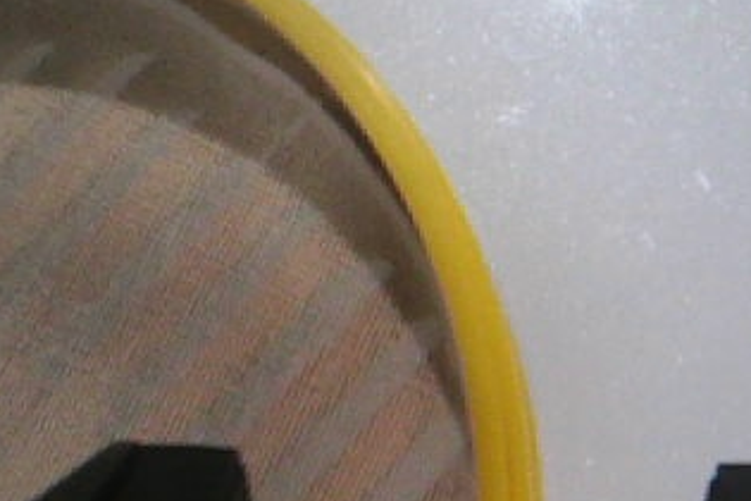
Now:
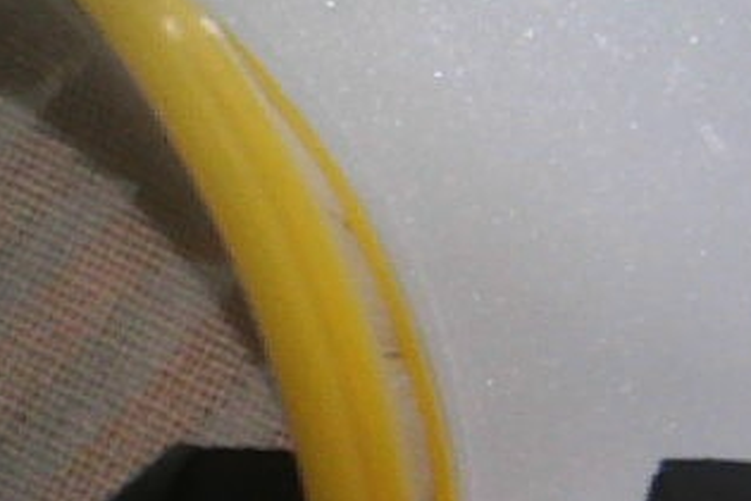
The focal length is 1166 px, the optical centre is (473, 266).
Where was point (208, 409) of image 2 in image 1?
[370, 360]
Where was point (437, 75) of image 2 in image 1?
[512, 147]
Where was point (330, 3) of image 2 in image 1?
[435, 100]
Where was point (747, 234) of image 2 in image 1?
[737, 252]
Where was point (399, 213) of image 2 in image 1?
[487, 243]
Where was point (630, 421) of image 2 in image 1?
[658, 386]
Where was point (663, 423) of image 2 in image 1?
[682, 387]
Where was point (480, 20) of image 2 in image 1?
[542, 108]
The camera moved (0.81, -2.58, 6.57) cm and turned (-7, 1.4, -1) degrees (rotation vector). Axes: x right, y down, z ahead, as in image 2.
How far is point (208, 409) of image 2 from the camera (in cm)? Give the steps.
Same point in image 1: (370, 360)
Lens distortion: small
Without the rotation = (370, 360) rotated by (7, -1.4, 1) degrees = (341, 215)
Disparity in y = 215 - 409 = -194 px
Pixels from centre = 215 - 266 = -51 px
Depth = (focal length * move down - pixels from centre * move ahead) / disparity = (1166 * (-2.58) - (-51) * 6.57) / (-194) = (-3008.28 - (-335.07)) / (-194) = -2673.21 / (-194) = 13.8 cm
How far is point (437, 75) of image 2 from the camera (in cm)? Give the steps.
Same point in image 1: (512, 147)
Lens distortion: small
Without the rotation = (512, 147) rotated by (7, -1.4, 1) degrees = (487, 1)
Disparity in y = 1 - 75 = -74 px
Pixels from centre = 1 - 266 = -265 px
Depth = (focal length * move down - pixels from centre * move ahead) / disparity = (1166 * (-2.58) - (-265) * 6.57) / (-74) = (-3008.28 - (-1741.05)) / (-74) = -1267.23 / (-74) = 17.1 cm
